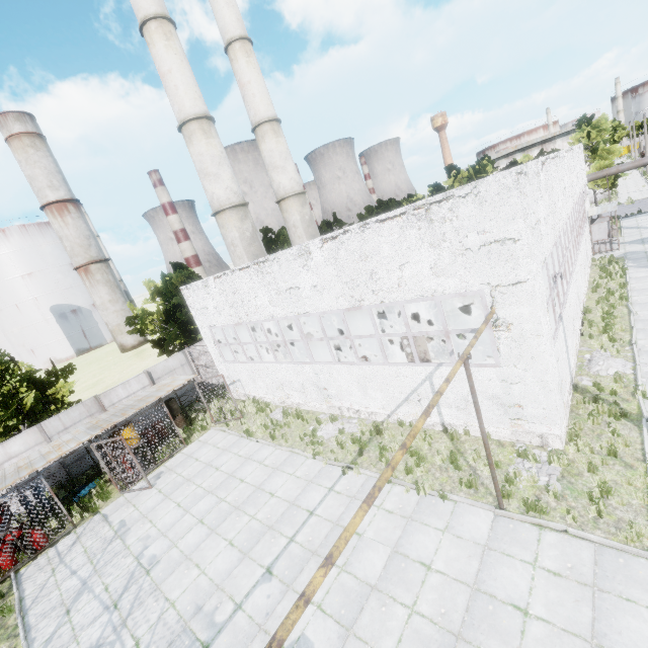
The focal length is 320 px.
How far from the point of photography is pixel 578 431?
9914mm

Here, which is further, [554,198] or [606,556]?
[554,198]

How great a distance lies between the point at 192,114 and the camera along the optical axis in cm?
2247

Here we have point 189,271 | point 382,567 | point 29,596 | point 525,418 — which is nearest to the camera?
point 382,567

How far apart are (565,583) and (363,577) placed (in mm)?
4279

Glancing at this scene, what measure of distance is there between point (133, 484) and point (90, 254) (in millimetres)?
56929

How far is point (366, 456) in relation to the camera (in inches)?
476

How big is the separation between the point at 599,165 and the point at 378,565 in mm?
36837

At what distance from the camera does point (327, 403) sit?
15.6 metres

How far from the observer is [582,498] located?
26.3 feet

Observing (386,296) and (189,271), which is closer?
(386,296)

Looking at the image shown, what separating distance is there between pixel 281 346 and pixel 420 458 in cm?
1616

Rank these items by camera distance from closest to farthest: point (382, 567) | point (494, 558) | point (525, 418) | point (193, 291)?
point (494, 558), point (382, 567), point (525, 418), point (193, 291)

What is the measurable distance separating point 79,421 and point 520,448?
72.7ft

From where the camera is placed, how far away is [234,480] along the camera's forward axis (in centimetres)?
1341

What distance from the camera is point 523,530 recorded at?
25.6ft

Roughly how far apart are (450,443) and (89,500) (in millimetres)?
16618

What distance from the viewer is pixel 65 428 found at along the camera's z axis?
60.2 ft

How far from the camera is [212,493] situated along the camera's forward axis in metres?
13.1

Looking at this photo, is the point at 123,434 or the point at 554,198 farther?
the point at 123,434

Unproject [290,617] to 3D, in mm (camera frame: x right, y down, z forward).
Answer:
(-349, 3016, 3334)

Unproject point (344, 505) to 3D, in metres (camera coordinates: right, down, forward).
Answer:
(0.66, 5.76, 10.27)

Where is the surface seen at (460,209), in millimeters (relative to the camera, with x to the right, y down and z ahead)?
(3596, -3034, 8555)
